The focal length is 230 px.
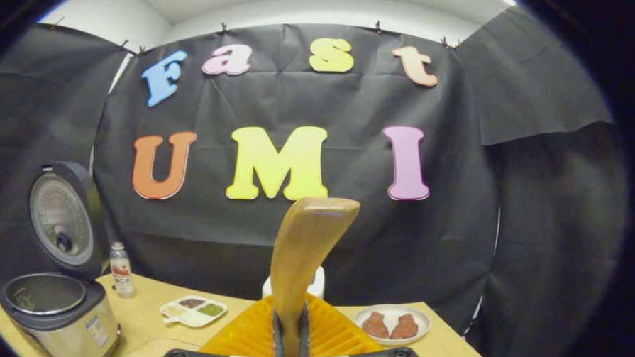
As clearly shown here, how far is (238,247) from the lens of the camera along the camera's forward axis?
2.286ft

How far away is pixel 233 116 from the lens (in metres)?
0.795

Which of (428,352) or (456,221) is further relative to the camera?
(456,221)

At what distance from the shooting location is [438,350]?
29.4cm

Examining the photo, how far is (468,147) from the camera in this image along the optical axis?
78.2cm

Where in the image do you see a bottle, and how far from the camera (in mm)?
(119,270), 396 mm

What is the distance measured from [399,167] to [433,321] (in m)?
0.561

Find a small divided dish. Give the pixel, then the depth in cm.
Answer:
[194,310], 42.6 cm

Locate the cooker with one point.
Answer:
[62, 322]

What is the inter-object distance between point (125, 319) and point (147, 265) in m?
0.410

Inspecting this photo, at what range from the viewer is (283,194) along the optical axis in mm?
754

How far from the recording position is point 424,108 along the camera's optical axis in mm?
809

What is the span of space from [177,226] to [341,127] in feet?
2.358

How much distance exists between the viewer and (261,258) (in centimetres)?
69.7

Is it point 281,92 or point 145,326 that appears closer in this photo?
point 145,326

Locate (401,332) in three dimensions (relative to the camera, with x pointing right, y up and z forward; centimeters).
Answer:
(20.9, -37.7, 37.6)

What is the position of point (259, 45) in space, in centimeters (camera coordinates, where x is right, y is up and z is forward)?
(-23.2, 70.8, 85.6)

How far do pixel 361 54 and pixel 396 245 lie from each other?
0.897 meters

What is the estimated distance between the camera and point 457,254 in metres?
0.715

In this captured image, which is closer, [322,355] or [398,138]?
[322,355]
